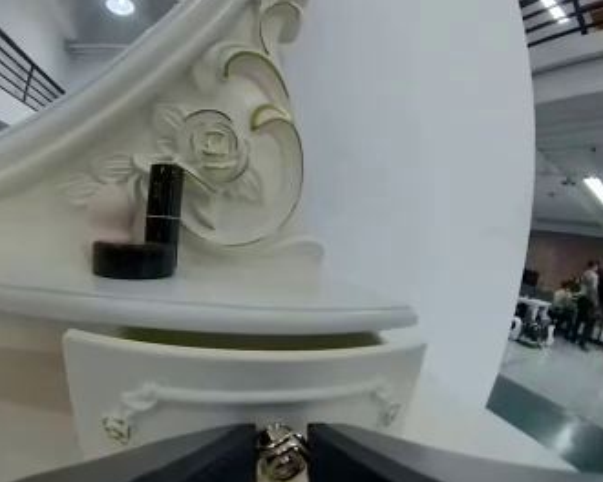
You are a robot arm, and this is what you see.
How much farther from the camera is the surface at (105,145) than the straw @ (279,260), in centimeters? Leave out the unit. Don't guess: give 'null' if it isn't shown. null
Who's farther from the camera here, the surface at (273,320) or the cream carved wooden drawer @ (220,371)? Don't guess: give 'null' if it isn't shown. surface at (273,320)
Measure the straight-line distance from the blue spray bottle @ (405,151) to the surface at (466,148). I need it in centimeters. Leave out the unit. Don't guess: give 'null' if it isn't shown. null
